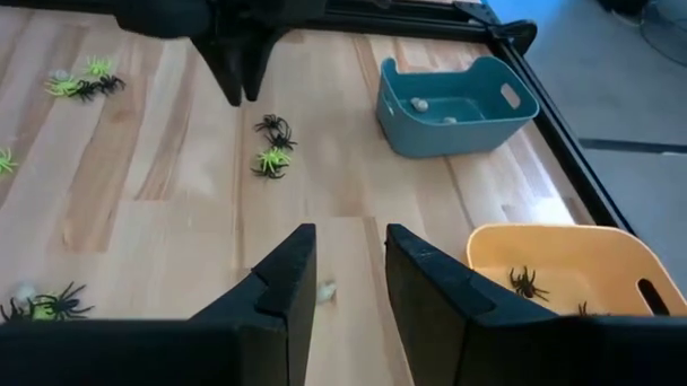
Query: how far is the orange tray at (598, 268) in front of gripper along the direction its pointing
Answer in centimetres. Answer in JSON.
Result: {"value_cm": 16.5}
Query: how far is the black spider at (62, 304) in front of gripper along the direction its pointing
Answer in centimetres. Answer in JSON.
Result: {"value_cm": 10.8}
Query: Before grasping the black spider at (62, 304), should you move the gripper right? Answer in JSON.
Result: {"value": false}
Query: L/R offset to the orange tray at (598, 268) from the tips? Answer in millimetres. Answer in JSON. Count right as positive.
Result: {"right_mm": 220}
